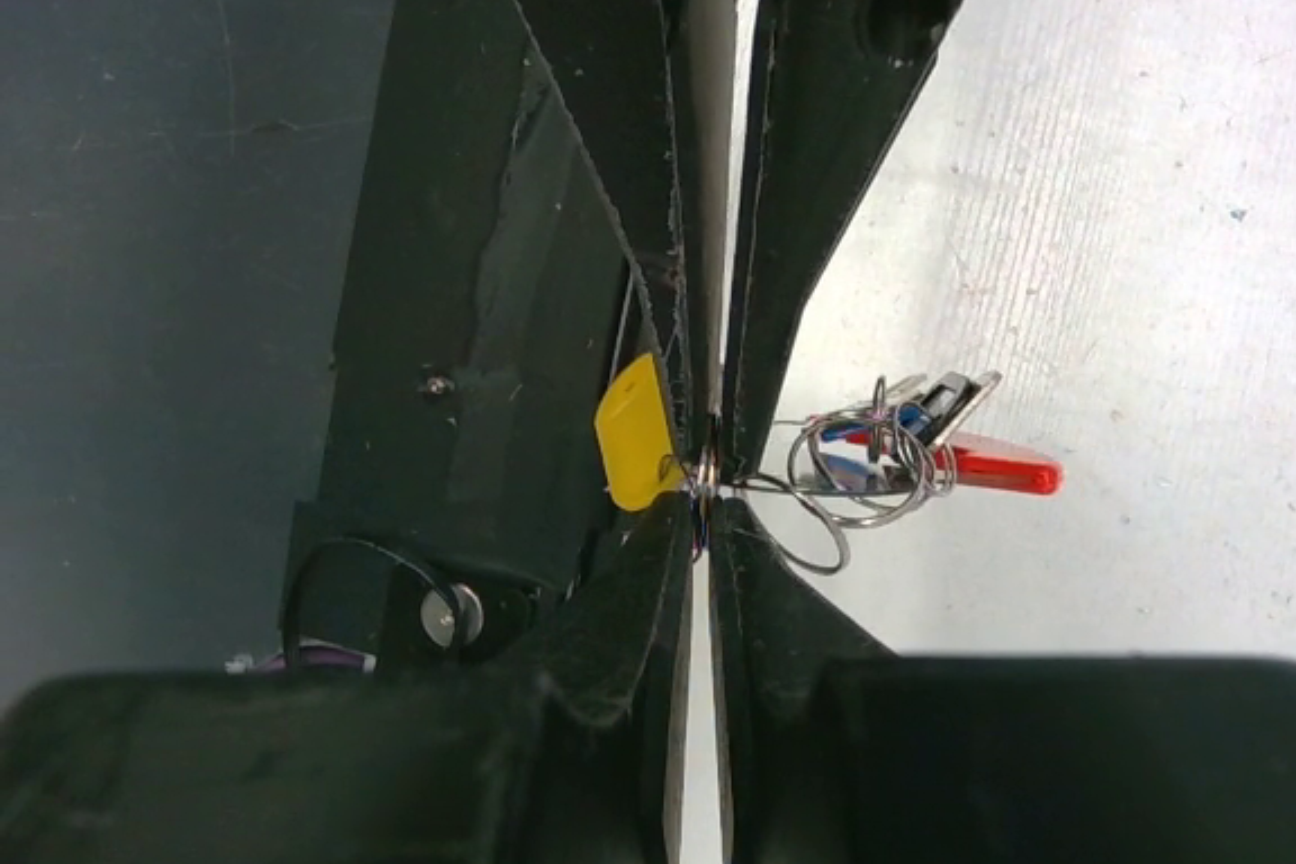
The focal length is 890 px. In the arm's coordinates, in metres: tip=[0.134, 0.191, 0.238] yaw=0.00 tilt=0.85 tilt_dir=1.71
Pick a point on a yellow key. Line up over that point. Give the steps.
Yellow key: at (633, 428)
Spot straight below the gripper: (790, 432)
Error right in the picture ≈ -0.014 m
Error up in the picture ≈ 0.014 m
Picture right, in the arm's axes = (cos(yaw), sin(yaw)) = (cos(0.00), sin(0.00)) = (1.000, 0.000)
Picture up, in the arm's axes = (-sin(yaw), cos(yaw)) = (0.000, 1.000)
Move = error right × picture right + error up × picture up = -0.014 × (1.000, 0.000) + 0.014 × (0.000, 1.000) = (-0.014, 0.014) m
Target = tip + move = (0.134, 0.191) + (-0.014, 0.014) = (0.120, 0.205) m
Distance to move = √((-0.014)² + 0.014²) = 0.01980 m
Already lined up (within 0.02 m)? 0.01980 < 0.02, so yes
